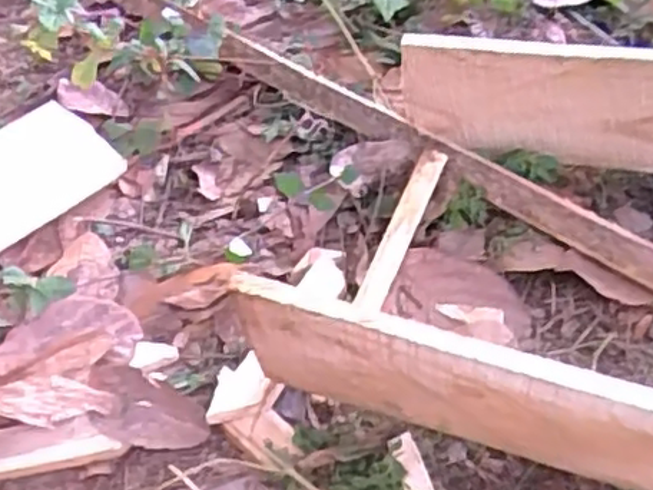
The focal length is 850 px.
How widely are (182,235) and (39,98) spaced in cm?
25.9

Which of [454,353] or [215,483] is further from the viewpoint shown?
[215,483]

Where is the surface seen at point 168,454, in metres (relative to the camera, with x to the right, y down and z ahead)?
(-0.106, 0.141, 0.574)

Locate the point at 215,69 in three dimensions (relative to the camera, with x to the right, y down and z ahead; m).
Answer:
(-0.108, -0.170, 0.815)

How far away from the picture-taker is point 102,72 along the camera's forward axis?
33.34 inches

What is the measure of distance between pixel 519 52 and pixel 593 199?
144mm

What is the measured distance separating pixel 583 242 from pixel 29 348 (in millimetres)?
418

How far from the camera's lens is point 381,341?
46.5cm

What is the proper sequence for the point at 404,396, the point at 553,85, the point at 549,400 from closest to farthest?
the point at 549,400, the point at 404,396, the point at 553,85

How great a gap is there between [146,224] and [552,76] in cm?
35.6

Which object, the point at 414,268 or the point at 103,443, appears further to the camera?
the point at 414,268

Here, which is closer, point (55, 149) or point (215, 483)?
point (215, 483)

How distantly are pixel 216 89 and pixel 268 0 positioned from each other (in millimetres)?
162

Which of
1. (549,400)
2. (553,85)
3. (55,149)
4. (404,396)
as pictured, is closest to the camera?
(549,400)

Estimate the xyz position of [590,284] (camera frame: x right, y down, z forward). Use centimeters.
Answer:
(19.4, 2.9, 62.0)

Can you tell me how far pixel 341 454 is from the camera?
533mm

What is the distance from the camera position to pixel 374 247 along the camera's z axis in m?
0.67

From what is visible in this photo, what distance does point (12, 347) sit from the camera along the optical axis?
0.62 metres

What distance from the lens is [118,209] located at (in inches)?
29.19

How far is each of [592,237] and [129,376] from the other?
35.2cm

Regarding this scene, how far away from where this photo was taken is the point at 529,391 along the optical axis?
17.53 inches

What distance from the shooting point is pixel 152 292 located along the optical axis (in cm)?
66.2

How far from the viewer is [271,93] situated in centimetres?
81.0
